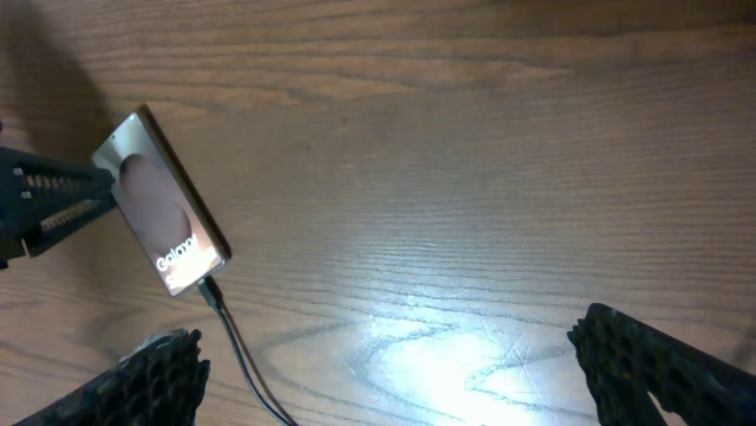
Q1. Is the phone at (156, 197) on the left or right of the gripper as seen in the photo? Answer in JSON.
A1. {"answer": "left"}

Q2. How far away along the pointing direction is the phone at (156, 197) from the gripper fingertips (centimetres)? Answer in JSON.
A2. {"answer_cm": 25.0}

